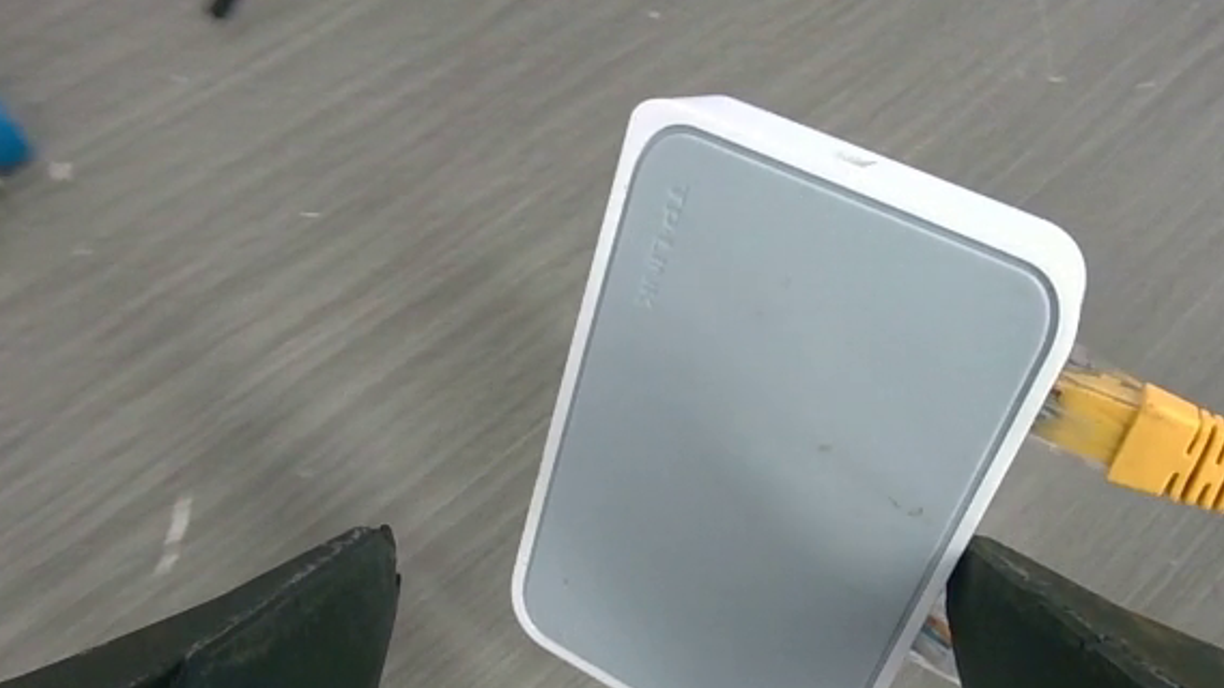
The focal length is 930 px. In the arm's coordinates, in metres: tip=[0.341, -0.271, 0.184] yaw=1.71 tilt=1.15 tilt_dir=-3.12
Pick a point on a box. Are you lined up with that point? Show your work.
Box: at (803, 459)
Going straight down, the gripper lands at: (666, 553)
Error right in the picture: about 0.016 m
Error up in the picture: about 0.011 m
Picture right, in the arm's axes = (cos(yaw), sin(yaw)) = (cos(1.71), sin(1.71)) = (-0.139, 0.990)
Picture up, in the arm's axes = (-sin(yaw), cos(yaw)) = (-0.990, -0.139)
Move = error right * picture right + error up * picture up = 0.016 * (-0.139, 0.990) + 0.011 * (-0.990, -0.139) = (-0.013, 0.014) m
Target = tip + move = (0.341, -0.271) + (-0.013, 0.014) = (0.328, -0.257) m
Distance to move = sqrt((-0.013)^2 + 0.014^2) = 0.019 m
Lined up (within 0.02 m)? 0.019 < 0.02, so yes
